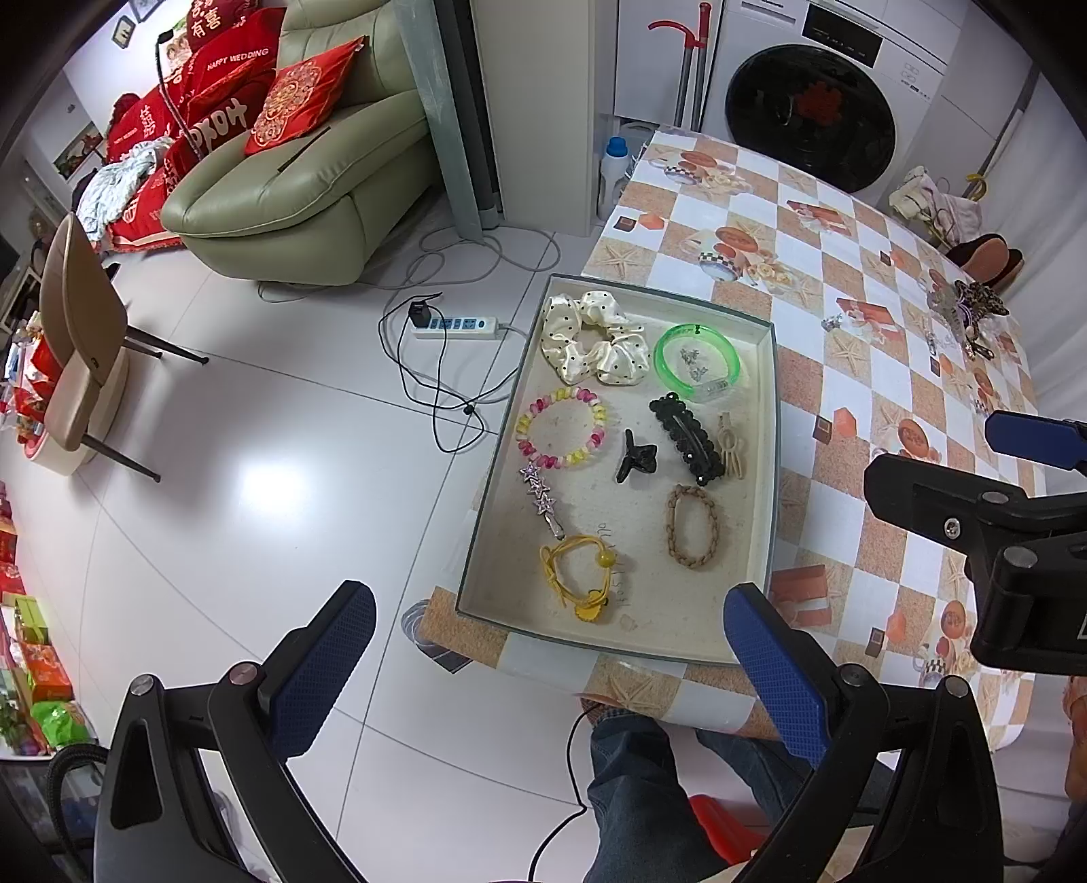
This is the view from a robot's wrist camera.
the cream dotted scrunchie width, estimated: 87 millimetres
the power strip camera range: 1022 millimetres
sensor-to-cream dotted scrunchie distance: 319 millimetres
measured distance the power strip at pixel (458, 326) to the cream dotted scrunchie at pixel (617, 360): 807 millimetres
